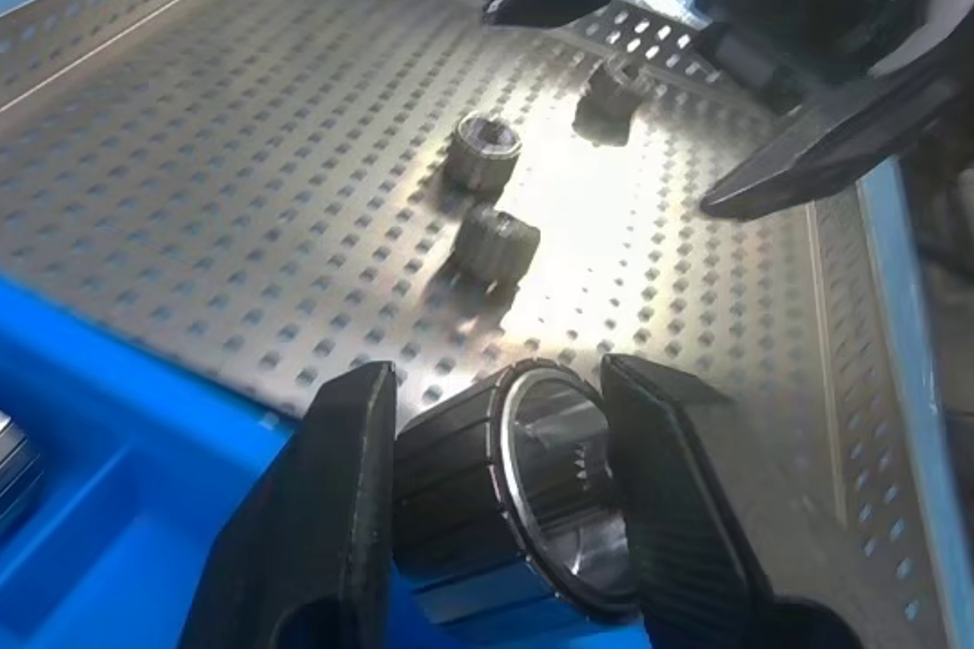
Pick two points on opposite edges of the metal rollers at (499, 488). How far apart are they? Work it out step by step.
Actual span ≈ 3.2 cm
Endpoints: (481, 380), (526, 639)
Apparent span = √((526 - 481)² + (639 - 380)²) = 263 px
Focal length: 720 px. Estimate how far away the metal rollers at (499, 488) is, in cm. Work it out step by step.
Distance from the camera = focal length · actual span / apparent span = 720 · 3.2 / 263 = 8.8 cm
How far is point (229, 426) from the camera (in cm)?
17.0
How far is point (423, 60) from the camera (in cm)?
42.8
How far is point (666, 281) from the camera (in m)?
0.341
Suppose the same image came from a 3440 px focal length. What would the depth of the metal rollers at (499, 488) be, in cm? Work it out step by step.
Distance from the camera = focal length · actual span / apparent span = 3440 · 3.2 / 263 = 41.9 cm
